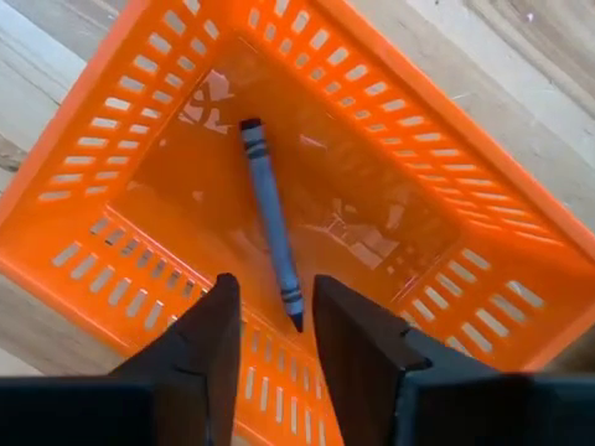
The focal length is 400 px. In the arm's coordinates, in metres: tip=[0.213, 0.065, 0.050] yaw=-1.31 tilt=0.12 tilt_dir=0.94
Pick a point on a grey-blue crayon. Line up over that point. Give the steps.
Grey-blue crayon: at (267, 212)
Spot straight below the gripper: (281, 232)
Offset right in the picture ≈ -0.005 m
Offset up in the picture ≈ 0.009 m
Picture right, in the arm's axes = (cos(yaw), sin(yaw)) = (cos(-1.31), sin(-1.31)) = (0.258, -0.966)
Picture up, in the arm's axes = (-sin(yaw), cos(yaw)) = (0.966, 0.258)
Move = offset right * picture right + offset up * picture up = -0.005 * (0.258, -0.966) + 0.009 * (0.966, 0.258) = (0.007, 0.007) m
Goal = tip + move = (0.213, 0.065) + (0.007, 0.007) = (0.220, 0.072) m
Distance to move = sqrt(0.007^2 + 0.007^2) = 0.010 m
Already lined up (within 0.02 m)? 0.010 < 0.02, so yes
